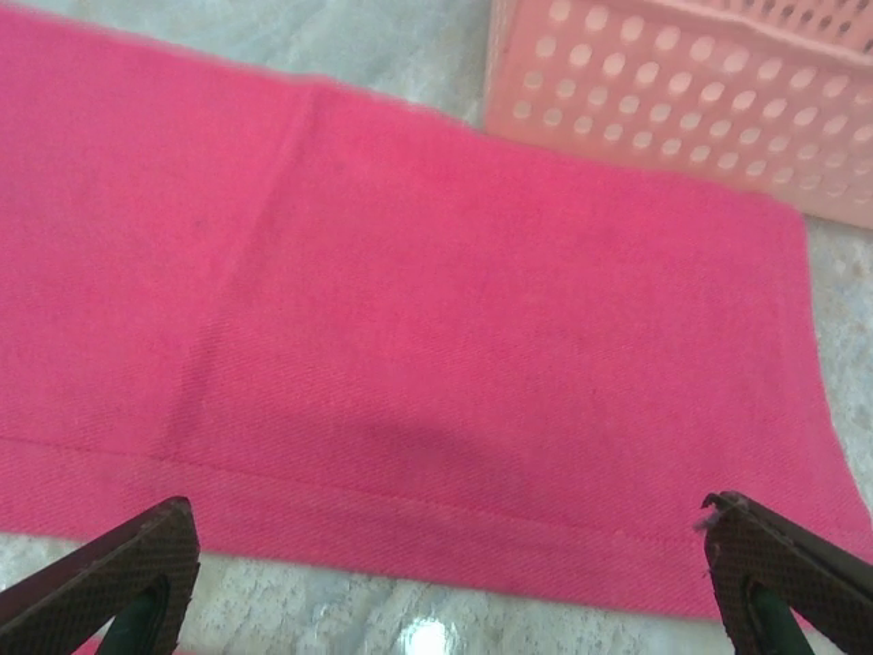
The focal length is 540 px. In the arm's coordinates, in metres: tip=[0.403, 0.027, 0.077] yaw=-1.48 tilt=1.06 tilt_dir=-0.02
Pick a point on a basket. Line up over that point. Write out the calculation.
Basket: pixel (682, 109)
Going straight down, the gripper lands at: (406, 587)
Gap right in the image ≈ 0.110 m
Gap up in the image ≈ 0.186 m
Image right, in the arm's axes = (cos(yaw), sin(yaw)) = (cos(-1.48), sin(-1.48)) = (0.091, -0.996)
Image up, in the arm's axes = (-sin(yaw), cos(yaw)) = (0.996, 0.091)
Move = gap right · image right + gap up · image up = 0.110 · (0.091, -0.996) + 0.186 · (0.996, 0.091) = (0.195, -0.093) m
Target = tip + move = (0.403, 0.027) + (0.195, -0.093) = (0.598, -0.066) m
Length of the move = √(0.195² + (-0.093)²) = 0.216 m
Lined up already (within 0.02 m)? 0.216 ≥ 0.02, so no
